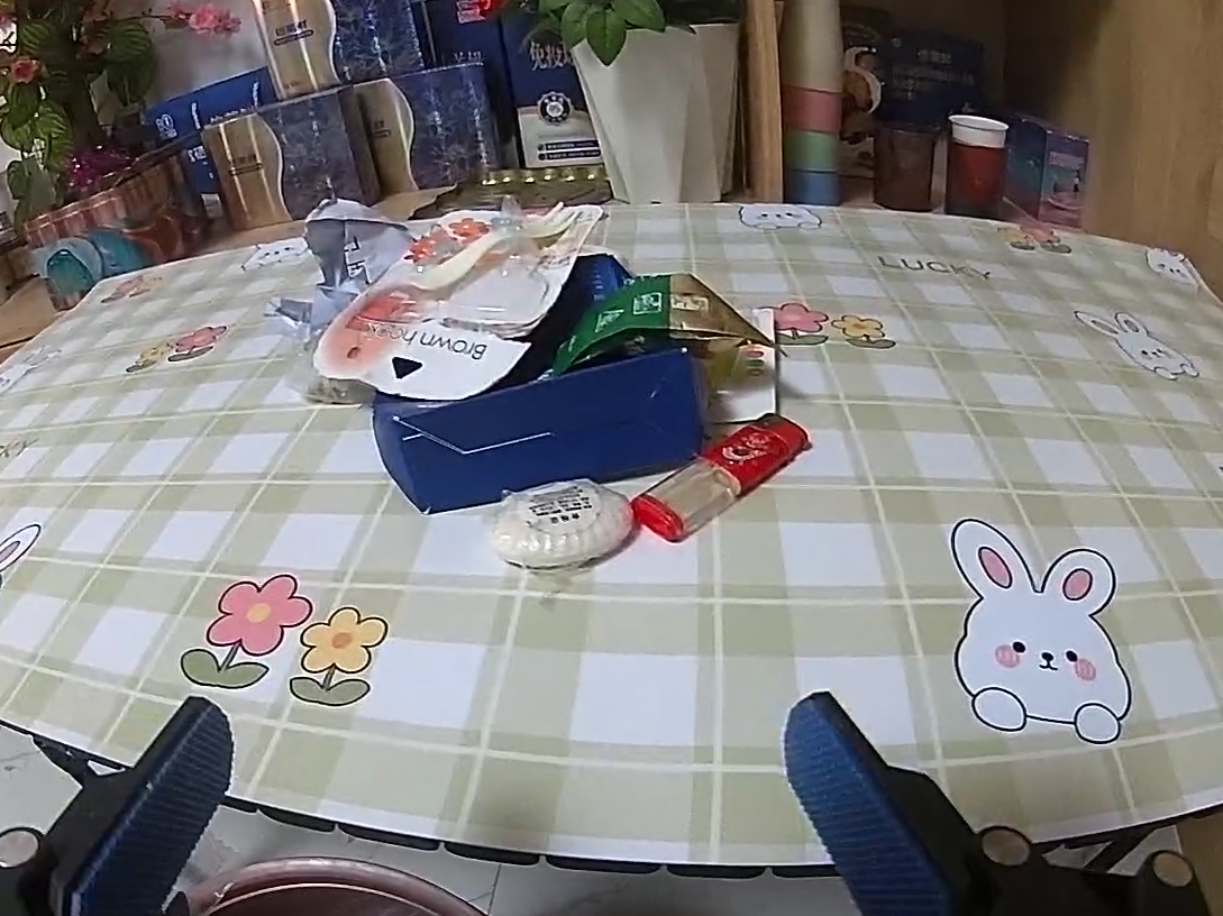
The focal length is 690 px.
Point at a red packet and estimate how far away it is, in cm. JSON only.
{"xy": [719, 464], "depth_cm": 25.5}
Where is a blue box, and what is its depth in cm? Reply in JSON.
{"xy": [545, 432], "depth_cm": 25.8}
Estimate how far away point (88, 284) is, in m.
0.764
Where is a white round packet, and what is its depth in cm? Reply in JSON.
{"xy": [558, 527], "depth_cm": 23.6}
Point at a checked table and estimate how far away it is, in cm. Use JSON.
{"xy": [737, 692], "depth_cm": 19.1}
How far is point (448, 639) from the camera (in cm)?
22.3
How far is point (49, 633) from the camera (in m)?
0.249
